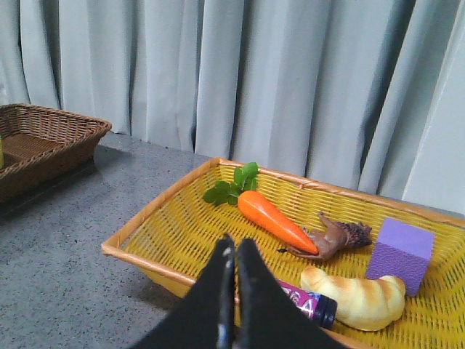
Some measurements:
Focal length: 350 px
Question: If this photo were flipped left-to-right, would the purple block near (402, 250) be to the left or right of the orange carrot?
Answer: left

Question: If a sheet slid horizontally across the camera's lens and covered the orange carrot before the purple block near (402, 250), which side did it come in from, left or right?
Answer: left

